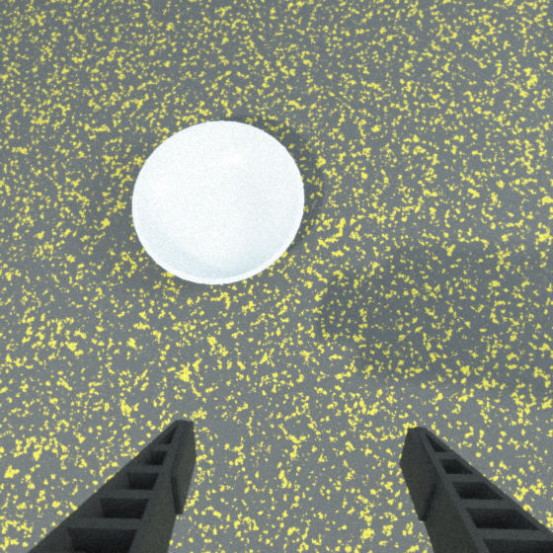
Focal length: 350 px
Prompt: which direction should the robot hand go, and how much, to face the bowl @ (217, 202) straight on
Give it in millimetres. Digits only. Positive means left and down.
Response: [48, -51]

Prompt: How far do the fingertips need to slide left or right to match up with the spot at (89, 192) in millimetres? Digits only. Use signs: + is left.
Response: 138

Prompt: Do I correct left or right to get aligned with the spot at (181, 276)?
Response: left

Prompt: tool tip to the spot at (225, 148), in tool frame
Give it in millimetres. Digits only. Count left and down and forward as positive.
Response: [42, -84, 158]

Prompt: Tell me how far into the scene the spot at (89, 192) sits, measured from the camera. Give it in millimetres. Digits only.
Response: 241

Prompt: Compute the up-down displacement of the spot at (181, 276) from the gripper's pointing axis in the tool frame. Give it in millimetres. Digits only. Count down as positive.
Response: -18

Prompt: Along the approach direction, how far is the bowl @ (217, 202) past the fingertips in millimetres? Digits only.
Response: 145

